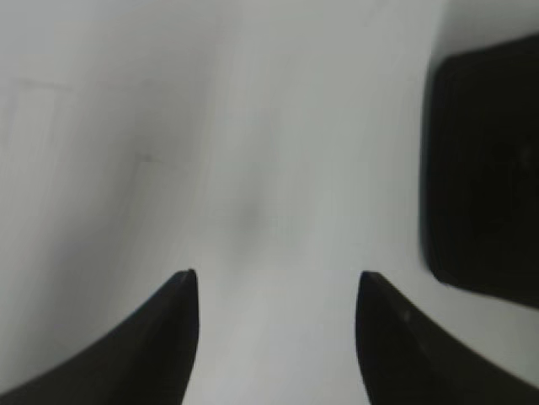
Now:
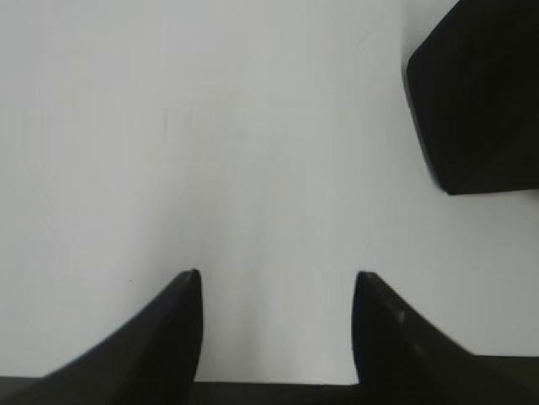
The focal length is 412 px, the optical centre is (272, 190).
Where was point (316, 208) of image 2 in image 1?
[216, 260]
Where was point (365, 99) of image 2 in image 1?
[323, 68]
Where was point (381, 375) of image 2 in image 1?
on the gripper
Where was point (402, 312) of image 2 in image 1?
on the gripper
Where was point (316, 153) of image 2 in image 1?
[227, 166]
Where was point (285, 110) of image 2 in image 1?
[184, 76]
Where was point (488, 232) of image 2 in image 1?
[454, 310]
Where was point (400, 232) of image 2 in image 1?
[334, 303]
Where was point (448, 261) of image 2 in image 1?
hidden
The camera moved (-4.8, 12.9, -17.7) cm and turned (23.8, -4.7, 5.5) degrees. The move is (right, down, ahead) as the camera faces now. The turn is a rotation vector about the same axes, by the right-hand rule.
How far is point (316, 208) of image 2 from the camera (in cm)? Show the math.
In image 1: (216, 260)
Lens distortion: small
With the camera's turn undone = (216, 260) rotated by (-23.8, 4.7, -5.5) degrees = (261, 465)
Shift in y = 465 - 208 = 257 px
Pixels from centre = 465 - 190 = 275 px
Depth = (focal length * move down - pixels from centre * move ahead) / shift = (412 * 12.9 - 275 * (-17.7)) / 257 = (5314.8 - (-4867.5)) / 257 = 10182.3 / 257 = 39.6 cm
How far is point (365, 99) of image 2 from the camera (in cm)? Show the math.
In image 1: (323, 68)
Lens distortion: small
With the camera's turn undone = (323, 68) rotated by (-23.8, 4.7, -5.5) degrees = (352, 236)
Shift in y = 236 - 99 = 137 px
Pixels from centre = 236 - 190 = 46 px
Depth = (focal length * move down - pixels from centre * move ahead) / shift = (412 * 12.9 - 46 * (-17.7)) / 137 = (5314.8 - (-814.2)) / 137 = 6129 / 137 = 44.7 cm
